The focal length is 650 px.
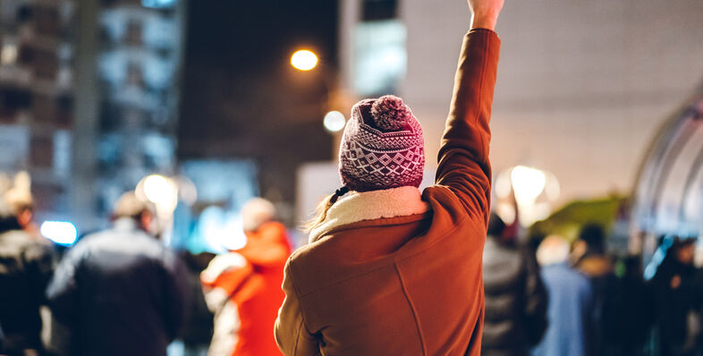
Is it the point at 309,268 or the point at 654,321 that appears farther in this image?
the point at 654,321

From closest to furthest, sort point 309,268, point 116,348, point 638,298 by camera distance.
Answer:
1. point 309,268
2. point 116,348
3. point 638,298

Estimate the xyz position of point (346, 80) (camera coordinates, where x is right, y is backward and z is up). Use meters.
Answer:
(-0.14, -18.92, 2.82)

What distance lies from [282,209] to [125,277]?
2490 cm

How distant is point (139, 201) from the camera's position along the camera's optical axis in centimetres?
440

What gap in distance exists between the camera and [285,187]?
28938 mm

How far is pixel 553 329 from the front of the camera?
6078mm

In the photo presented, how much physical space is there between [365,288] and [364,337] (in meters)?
0.12

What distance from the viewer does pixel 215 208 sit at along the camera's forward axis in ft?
137

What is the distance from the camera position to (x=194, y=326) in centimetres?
916

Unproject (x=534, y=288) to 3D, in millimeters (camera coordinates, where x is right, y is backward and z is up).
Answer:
(1346, -4789, -813)

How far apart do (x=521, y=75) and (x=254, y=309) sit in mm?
12077

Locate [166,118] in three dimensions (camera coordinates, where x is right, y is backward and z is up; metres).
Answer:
(-17.35, -61.16, 5.59)

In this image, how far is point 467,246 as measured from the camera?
1.66 metres

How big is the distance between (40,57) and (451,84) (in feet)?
146

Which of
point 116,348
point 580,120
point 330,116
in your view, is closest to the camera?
point 116,348

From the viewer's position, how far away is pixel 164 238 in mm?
6387

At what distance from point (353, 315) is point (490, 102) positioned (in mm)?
727

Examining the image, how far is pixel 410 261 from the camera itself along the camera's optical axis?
1.58 metres

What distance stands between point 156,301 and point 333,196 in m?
2.82

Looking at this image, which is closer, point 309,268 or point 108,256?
point 309,268

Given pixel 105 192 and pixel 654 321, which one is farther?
pixel 105 192

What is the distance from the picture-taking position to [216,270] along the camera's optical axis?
15.0 feet
